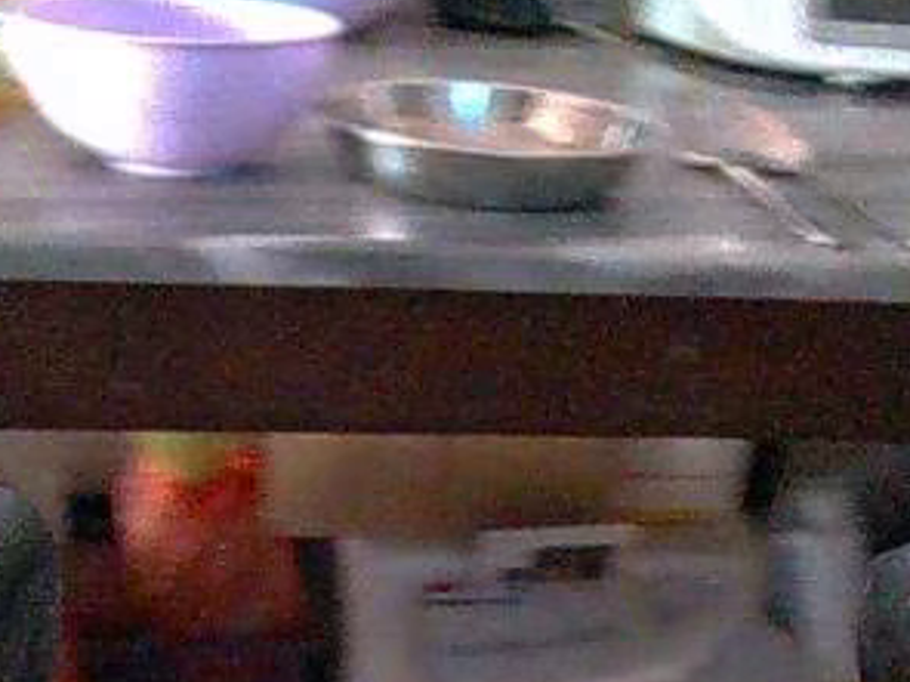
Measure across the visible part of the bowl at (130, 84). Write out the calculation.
True size ≈ 13.1 cm
Endpoints: (23, 84), (325, 84)
Size in the image = 325 − 23 = 302 px
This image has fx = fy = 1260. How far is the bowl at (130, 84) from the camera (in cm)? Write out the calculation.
Distance from the camera = focal length × true size ÷ size in the image = 1260 × 13.1 ÷ 302 = 54.7 cm
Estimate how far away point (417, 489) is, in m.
1.088
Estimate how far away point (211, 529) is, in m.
1.150
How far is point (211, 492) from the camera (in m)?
1.144
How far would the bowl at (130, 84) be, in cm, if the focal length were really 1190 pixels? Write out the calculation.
Distance from the camera = focal length × true size ÷ size in the image = 1190 × 13.1 ÷ 302 = 51.6 cm
